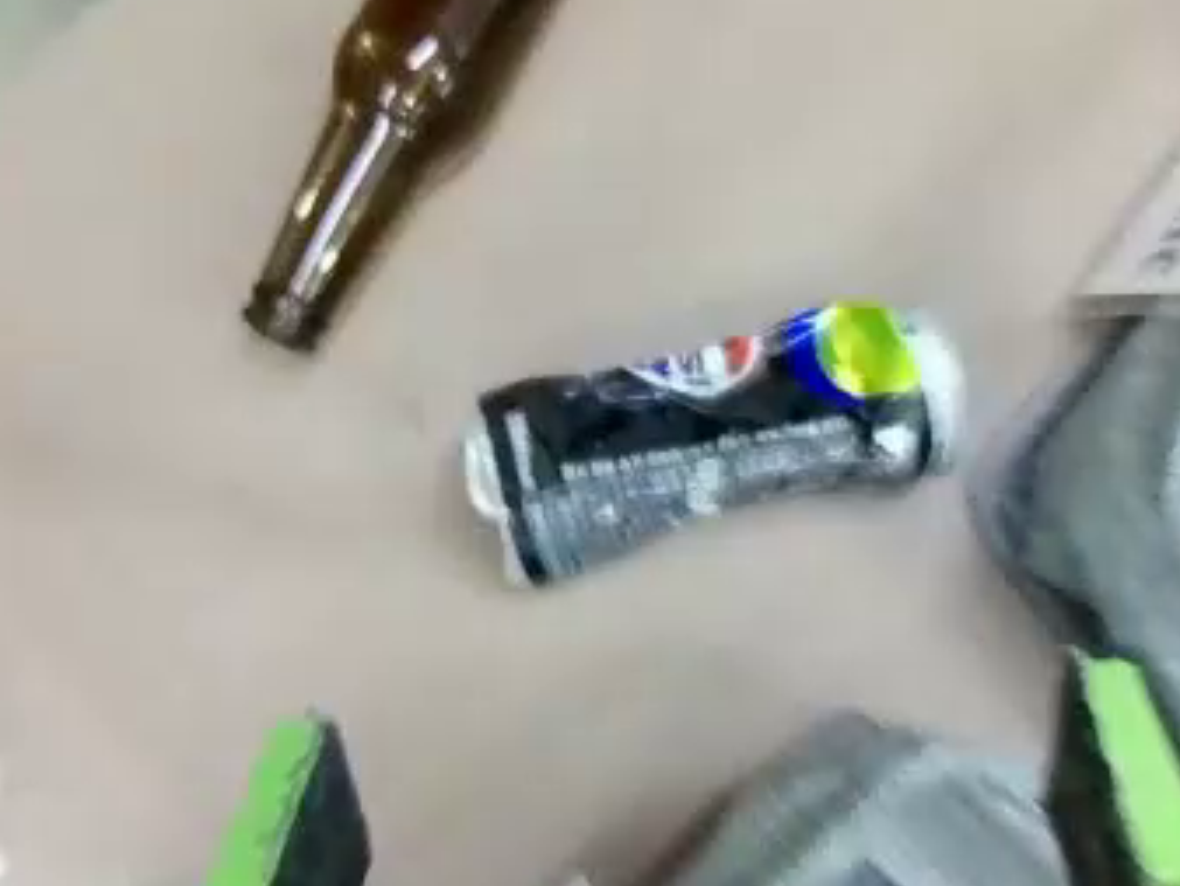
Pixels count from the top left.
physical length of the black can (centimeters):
13.7
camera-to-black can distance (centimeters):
33.2
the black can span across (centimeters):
4.5
